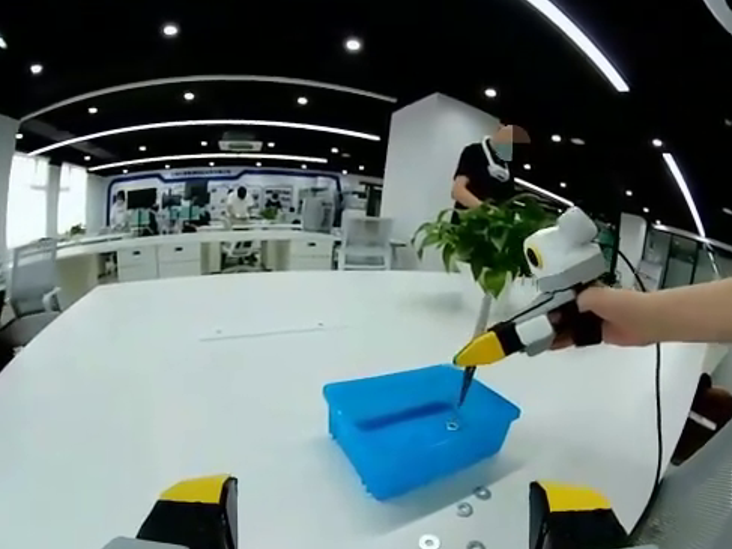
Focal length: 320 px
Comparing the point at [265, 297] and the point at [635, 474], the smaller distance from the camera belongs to the point at [635, 474].
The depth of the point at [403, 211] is 3.5 m.
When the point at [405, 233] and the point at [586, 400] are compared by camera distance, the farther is the point at [405, 233].
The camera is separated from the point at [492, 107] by 3.3 m.
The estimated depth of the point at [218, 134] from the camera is 4.8 m.
